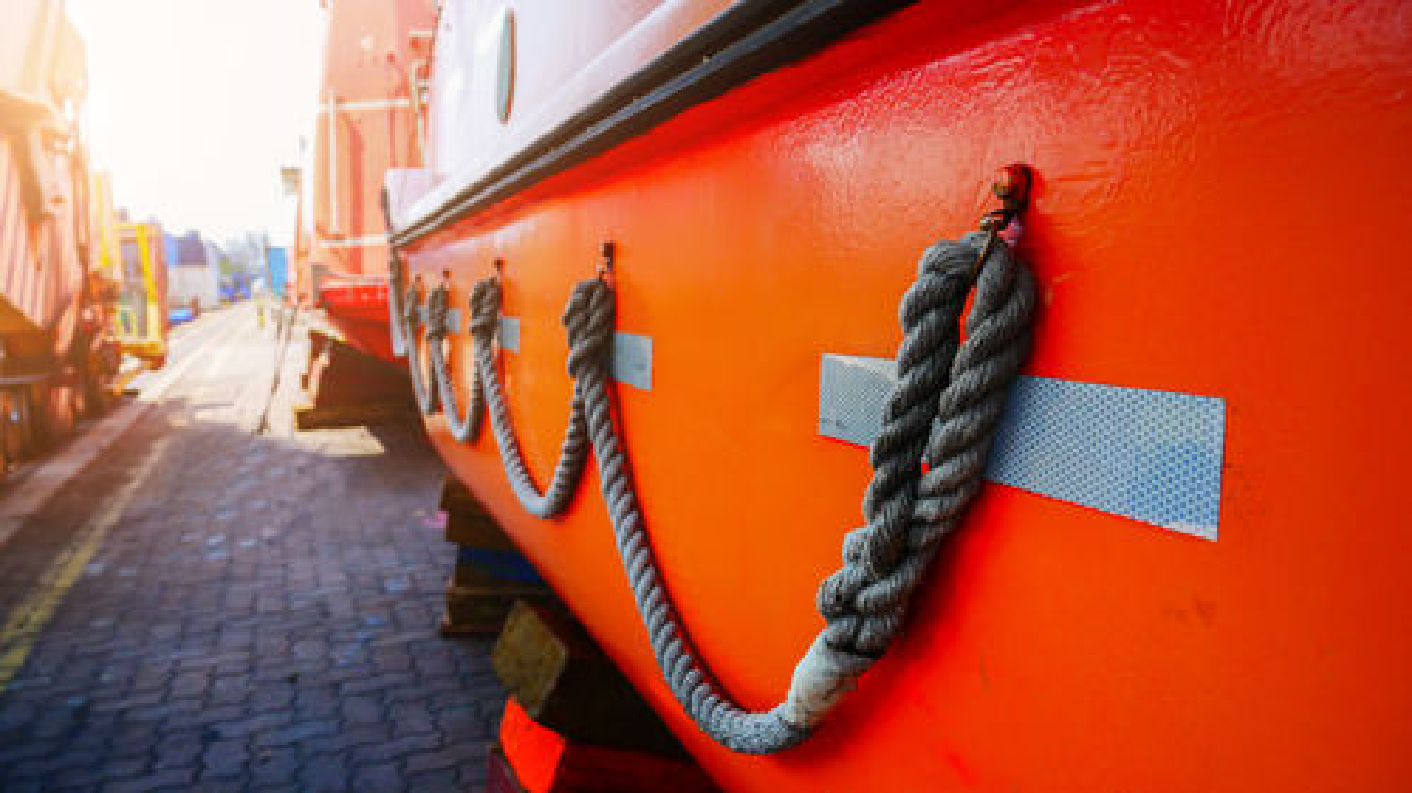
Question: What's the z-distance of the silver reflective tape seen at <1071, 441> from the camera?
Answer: 609 millimeters

